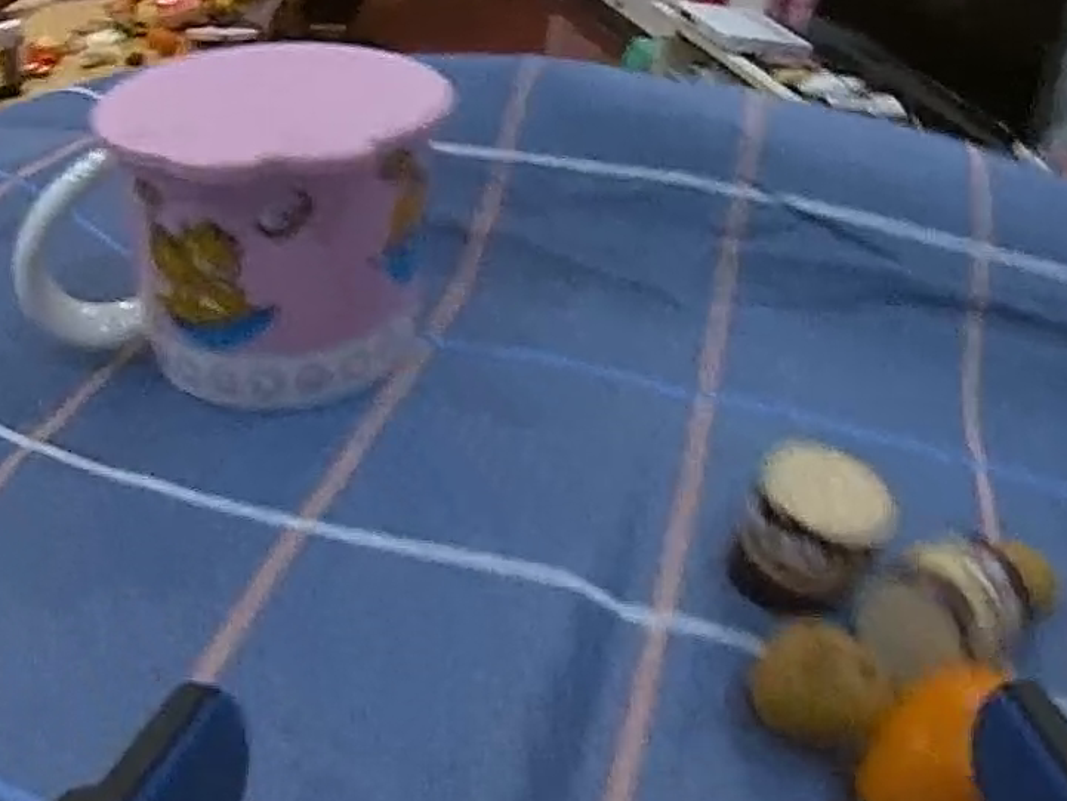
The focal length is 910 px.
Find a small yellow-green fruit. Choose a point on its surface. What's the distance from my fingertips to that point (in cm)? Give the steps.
Where the fingertips would meet: at (603, 673), depth ≈ 13.1 cm
Small yellow-green fruit: at (819, 684), depth ≈ 17.6 cm
Ahead = object depth - fingertip depth = 17.6 - 13.1 = 4.5 cm
Right of the fingertips ≈ 4.4 cm
Down from the fingertips ≈ 1.5 cm
Total distance = sqrt(ahead^2 + right^2 + down^2) = sqrt(4.5^2 + 4.4^2 + 1.5^2) = 6.5 cm
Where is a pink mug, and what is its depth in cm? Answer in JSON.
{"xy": [275, 171], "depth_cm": 20.0}
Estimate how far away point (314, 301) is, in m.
0.231
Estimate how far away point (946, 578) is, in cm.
19.0
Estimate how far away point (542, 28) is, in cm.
357.5
